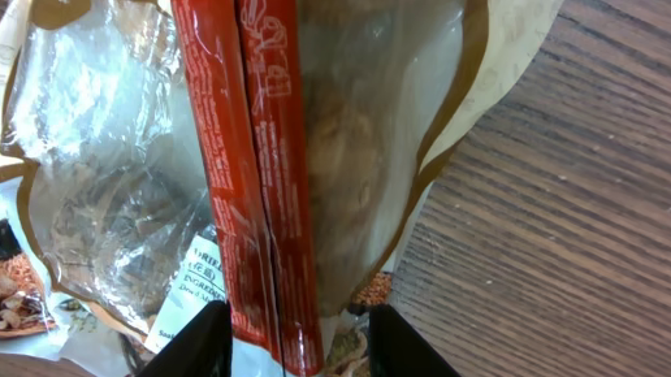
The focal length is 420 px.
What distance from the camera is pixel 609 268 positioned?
0.414ft

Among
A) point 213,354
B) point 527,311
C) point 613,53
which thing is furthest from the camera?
point 527,311

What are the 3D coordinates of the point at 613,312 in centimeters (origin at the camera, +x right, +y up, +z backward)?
(8.1, -3.6, -13.1)

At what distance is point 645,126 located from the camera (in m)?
0.112

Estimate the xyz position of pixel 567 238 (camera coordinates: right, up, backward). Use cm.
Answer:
(6.5, -1.4, -12.5)

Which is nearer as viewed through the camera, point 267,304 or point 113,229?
point 267,304

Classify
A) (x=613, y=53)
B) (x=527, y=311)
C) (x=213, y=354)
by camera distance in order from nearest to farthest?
1. (x=213, y=354)
2. (x=613, y=53)
3. (x=527, y=311)

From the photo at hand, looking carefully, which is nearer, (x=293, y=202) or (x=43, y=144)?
(x=293, y=202)

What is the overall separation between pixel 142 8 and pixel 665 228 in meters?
0.148

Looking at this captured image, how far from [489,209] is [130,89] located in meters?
0.105

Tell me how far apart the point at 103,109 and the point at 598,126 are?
13.1 cm

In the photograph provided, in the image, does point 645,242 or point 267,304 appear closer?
point 267,304

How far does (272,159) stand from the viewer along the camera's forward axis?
79mm

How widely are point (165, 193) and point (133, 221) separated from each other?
0.53 inches

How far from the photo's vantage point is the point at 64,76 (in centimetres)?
10.6

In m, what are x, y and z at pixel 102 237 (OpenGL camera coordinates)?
(-0.068, -0.014, -0.118)

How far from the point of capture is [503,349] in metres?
0.140

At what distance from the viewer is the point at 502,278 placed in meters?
0.132

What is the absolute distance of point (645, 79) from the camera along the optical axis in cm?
10.8

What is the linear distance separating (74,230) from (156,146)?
0.124 ft

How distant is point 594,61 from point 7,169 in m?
0.162

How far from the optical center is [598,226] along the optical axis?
12.2 cm

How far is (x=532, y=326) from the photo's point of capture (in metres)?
0.136
